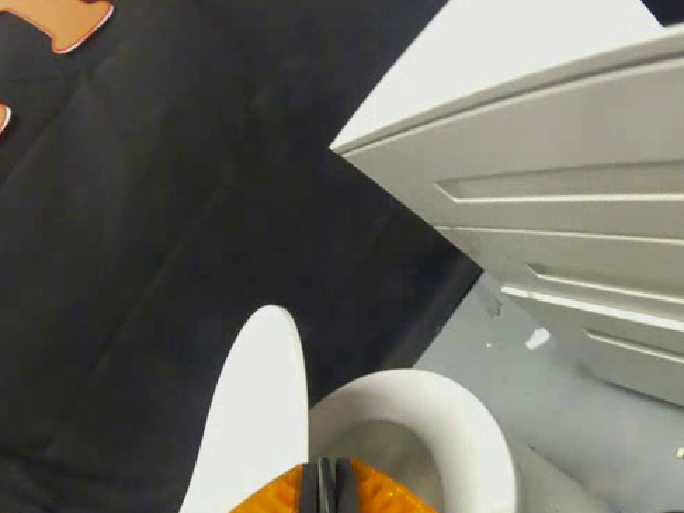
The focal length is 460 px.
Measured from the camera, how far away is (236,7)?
2.056ft

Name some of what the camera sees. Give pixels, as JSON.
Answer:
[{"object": "pale drawer cabinet", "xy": [677, 194]}, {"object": "floor", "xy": [621, 419]}, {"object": "black cloth wall", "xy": [143, 222]}, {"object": "toilet lid", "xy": [256, 419]}]

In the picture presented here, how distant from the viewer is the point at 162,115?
62.6 centimetres

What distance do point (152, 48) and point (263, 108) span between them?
0.213 m

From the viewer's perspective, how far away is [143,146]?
625 millimetres

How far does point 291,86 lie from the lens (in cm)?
68.1

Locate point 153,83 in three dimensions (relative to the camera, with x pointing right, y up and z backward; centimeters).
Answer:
(-28.0, 30.5, -61.2)

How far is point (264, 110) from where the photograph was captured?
67.4cm

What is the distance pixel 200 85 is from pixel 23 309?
1.605 ft

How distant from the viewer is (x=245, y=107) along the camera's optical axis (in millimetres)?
664

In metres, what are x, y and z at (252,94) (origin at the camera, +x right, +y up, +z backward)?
(-0.136, 0.288, -0.664)

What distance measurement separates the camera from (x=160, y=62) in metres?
0.609

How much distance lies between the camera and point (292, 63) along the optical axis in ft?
2.212
